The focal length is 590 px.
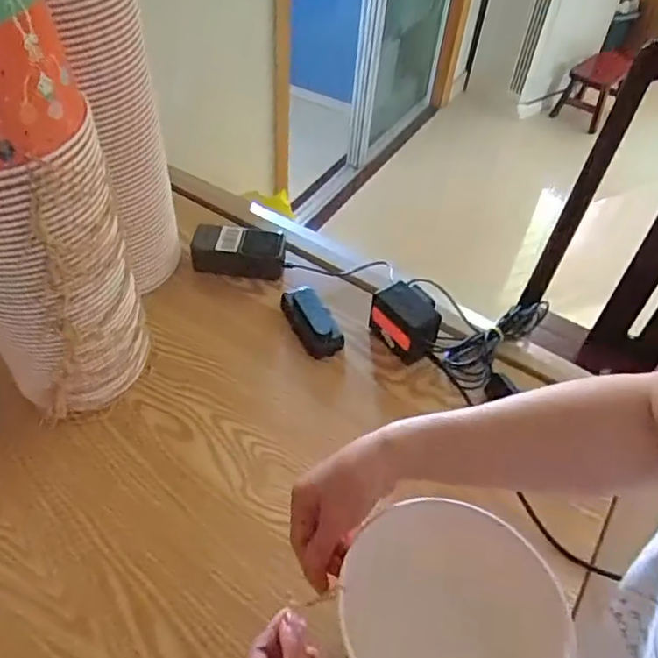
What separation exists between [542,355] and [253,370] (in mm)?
374

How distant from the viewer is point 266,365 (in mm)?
742

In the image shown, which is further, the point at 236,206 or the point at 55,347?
the point at 236,206

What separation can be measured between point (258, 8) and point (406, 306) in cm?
112.8

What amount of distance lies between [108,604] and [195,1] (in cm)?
143.1

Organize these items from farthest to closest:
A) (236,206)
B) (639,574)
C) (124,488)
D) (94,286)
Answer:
(236,206) > (124,488) > (94,286) > (639,574)

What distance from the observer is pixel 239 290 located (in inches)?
31.81

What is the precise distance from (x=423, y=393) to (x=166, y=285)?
37.2 centimetres

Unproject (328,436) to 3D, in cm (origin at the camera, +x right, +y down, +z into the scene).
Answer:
(-0.3, 12.0, 68.6)

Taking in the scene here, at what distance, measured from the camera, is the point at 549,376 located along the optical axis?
0.77 metres

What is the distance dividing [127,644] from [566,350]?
3.556 feet

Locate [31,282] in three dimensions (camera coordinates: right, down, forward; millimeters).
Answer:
(-274, -42, 515)

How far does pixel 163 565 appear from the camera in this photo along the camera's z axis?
58.4 cm

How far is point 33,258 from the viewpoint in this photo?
49.2 centimetres

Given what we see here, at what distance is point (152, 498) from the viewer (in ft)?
2.03

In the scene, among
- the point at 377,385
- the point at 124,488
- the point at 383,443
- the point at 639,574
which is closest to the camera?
the point at 639,574

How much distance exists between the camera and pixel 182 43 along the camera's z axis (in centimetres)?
157.3

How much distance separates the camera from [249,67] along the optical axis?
173.5cm

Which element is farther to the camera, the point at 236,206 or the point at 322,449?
the point at 236,206

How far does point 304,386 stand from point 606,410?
356 mm

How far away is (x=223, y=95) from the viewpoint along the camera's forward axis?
1.85 meters

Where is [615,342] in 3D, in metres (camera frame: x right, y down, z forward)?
(0.556, 0.021, 1.222)

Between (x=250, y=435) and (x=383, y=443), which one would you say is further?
(x=250, y=435)
